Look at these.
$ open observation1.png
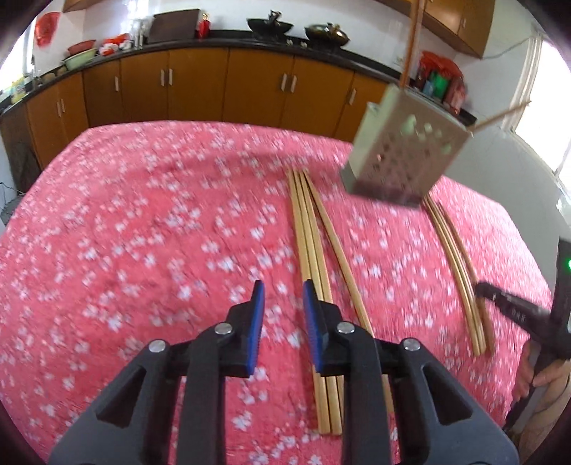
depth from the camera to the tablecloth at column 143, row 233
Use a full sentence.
From the lens, the tablecloth at column 143, row 233 is about 16.0 centimetres away.
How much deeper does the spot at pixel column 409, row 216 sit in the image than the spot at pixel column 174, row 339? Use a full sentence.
From the viewpoint, the spot at pixel column 409, row 216 is farther than the spot at pixel column 174, row 339 by approximately 14.0 centimetres.
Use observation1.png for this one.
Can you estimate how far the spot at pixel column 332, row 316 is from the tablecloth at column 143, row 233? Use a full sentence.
The distance separating the tablecloth at column 143, row 233 and the spot at pixel column 332, row 316 is roughly 16.3 centimetres.
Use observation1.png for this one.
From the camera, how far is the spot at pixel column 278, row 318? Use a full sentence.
The depth of the spot at pixel column 278, row 318 is 14.4 centimetres.
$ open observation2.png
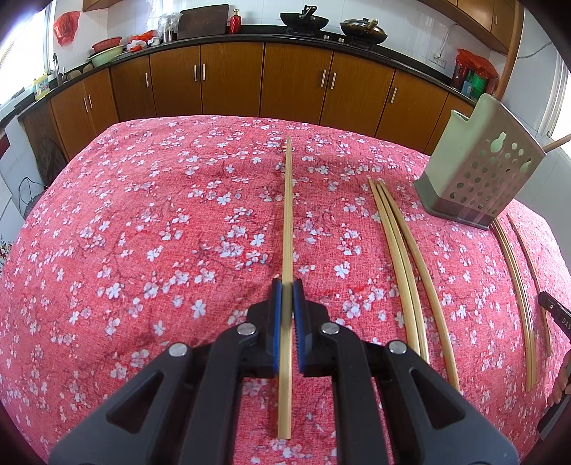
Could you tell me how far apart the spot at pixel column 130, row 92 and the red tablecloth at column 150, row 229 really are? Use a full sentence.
As the crow flies, the spot at pixel column 130, row 92 to the red tablecloth at column 150, row 229 is 163.5 centimetres.
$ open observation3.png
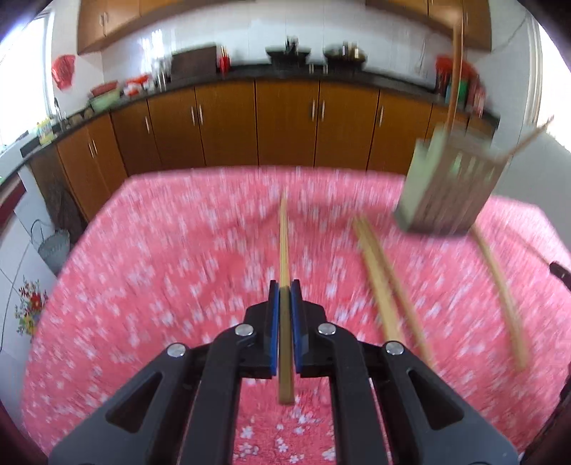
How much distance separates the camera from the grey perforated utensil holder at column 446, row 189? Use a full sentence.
Relative to the camera, the grey perforated utensil holder at column 446, row 189 sits at a depth of 20.0 centimetres.
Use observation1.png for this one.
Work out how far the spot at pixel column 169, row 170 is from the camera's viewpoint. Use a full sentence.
From where the picture was taken, the spot at pixel column 169, row 170 is about 21.8 centimetres away.
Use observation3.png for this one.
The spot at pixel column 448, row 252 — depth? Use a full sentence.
Measured from the camera, the spot at pixel column 448, row 252 is 22.9 centimetres away.
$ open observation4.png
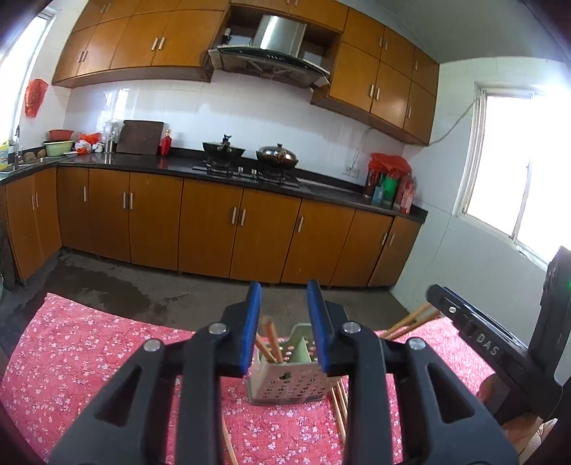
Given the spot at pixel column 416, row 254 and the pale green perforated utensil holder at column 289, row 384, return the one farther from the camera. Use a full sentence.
As for the spot at pixel column 416, row 254 and the pale green perforated utensil holder at column 289, row 384, the farther away is the spot at pixel column 416, row 254.
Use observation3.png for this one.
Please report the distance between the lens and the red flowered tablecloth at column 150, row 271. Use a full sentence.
As far as I can tell, the red flowered tablecloth at column 150, row 271 is 20.2 centimetres from the camera.
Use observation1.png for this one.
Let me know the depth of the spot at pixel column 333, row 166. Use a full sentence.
The spot at pixel column 333, row 166 appears at a camera distance of 29.2 centimetres.
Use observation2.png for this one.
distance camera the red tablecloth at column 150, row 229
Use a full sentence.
From the lens, the red tablecloth at column 150, row 229 is about 14.2 centimetres away.
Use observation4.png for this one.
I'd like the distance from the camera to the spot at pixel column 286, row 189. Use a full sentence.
The spot at pixel column 286, row 189 lies at roughly 133.9 centimetres from the camera.
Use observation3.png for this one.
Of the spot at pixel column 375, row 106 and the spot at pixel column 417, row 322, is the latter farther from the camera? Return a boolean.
false
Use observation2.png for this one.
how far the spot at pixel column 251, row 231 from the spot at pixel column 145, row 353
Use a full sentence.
The distance of the spot at pixel column 251, row 231 from the spot at pixel column 145, row 353 is about 10.7 centimetres.
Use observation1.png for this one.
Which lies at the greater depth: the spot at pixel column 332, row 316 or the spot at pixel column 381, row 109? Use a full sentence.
Between the spot at pixel column 332, row 316 and the spot at pixel column 381, row 109, the one lying at greater depth is the spot at pixel column 381, row 109.
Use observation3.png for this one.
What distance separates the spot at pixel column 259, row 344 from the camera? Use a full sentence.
The range from the camera to the spot at pixel column 259, row 344 is 7.3 centimetres.
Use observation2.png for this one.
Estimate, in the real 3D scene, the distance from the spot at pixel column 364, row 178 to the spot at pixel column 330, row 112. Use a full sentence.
The distance separating the spot at pixel column 364, row 178 and the spot at pixel column 330, row 112 is roughly 118.2 centimetres.
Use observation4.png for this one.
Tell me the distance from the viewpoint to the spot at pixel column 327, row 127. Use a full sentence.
The spot at pixel column 327, row 127 is at a depth of 176.7 centimetres.
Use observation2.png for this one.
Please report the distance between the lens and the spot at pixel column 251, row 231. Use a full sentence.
As far as I can tell, the spot at pixel column 251, row 231 is 15.2 centimetres from the camera.
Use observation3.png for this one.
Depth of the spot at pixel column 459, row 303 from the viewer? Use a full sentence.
The picture puts the spot at pixel column 459, row 303 at a depth of 17.3 centimetres.
